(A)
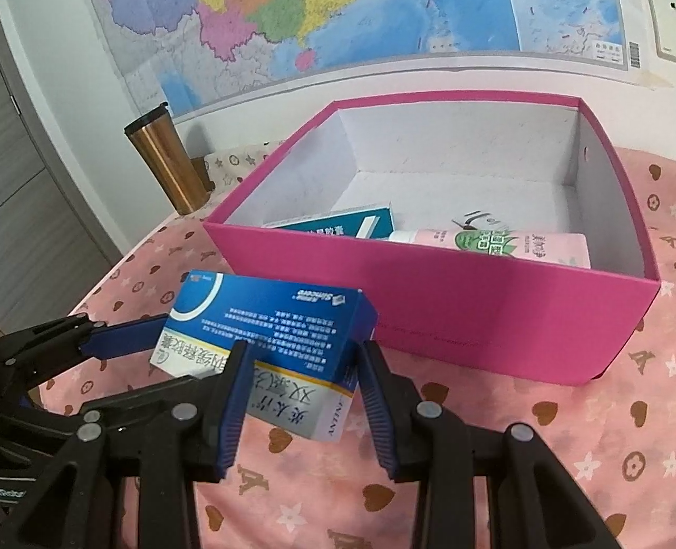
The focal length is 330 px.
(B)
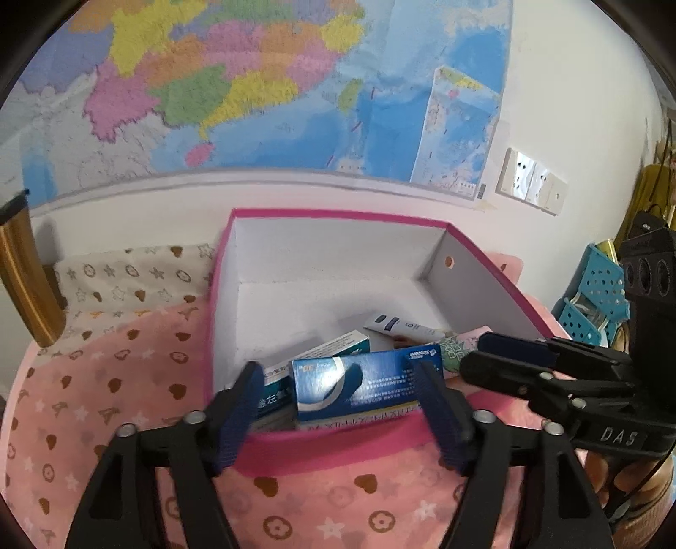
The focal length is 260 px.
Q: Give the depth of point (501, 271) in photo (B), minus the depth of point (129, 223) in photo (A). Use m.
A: -0.863 m
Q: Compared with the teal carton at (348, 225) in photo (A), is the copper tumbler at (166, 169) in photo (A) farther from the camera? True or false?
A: True
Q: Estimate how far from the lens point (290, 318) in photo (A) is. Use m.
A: 0.131 m
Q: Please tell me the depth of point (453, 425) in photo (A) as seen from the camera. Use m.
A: 0.072 m
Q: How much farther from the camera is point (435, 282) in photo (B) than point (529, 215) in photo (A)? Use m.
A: 0.106 m
